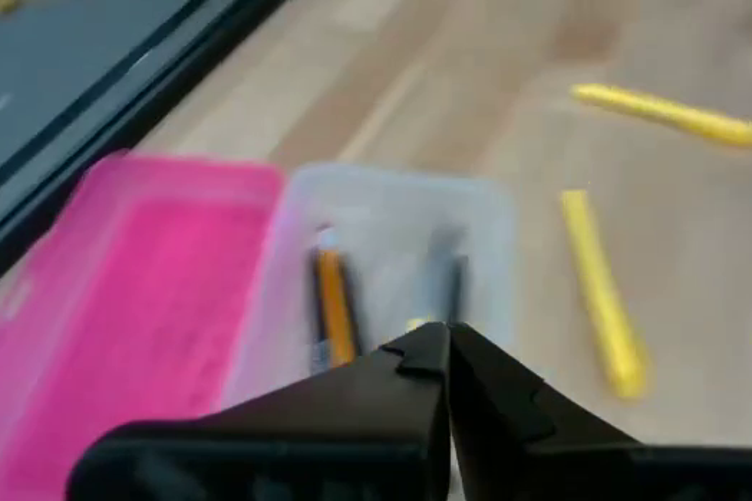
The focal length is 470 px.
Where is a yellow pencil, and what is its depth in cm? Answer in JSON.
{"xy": [619, 345], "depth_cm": 25.9}
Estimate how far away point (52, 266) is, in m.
0.277
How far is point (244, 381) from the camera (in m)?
0.236
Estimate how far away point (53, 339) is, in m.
0.272
